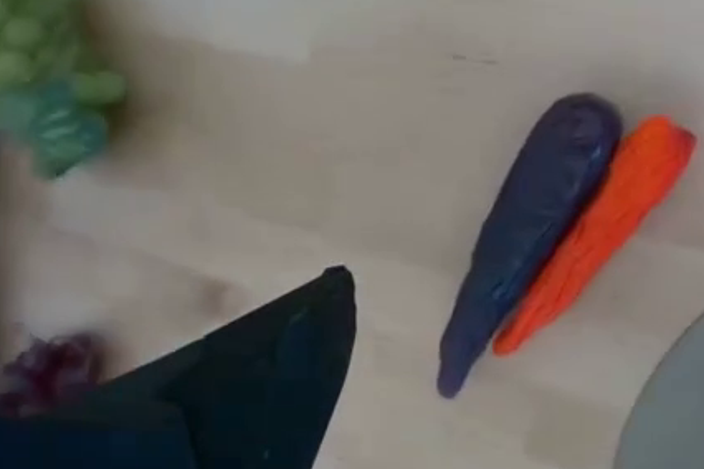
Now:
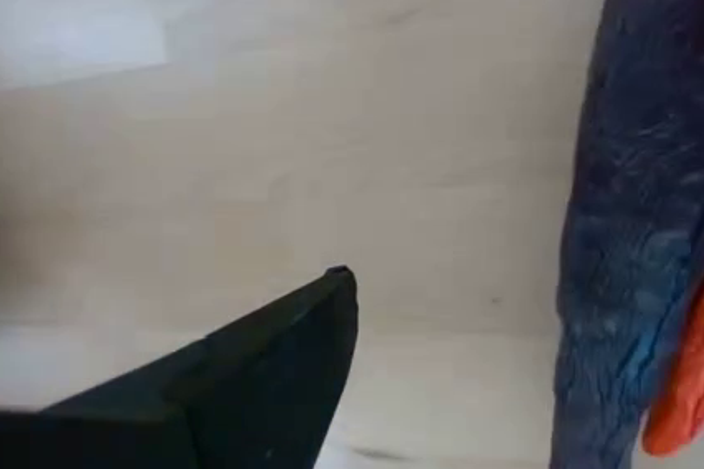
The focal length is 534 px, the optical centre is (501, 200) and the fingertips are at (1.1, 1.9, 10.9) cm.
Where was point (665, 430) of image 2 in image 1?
[505, 340]
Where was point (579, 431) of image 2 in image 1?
[462, 322]
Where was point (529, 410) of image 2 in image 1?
[439, 305]
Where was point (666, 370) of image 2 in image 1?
[515, 304]
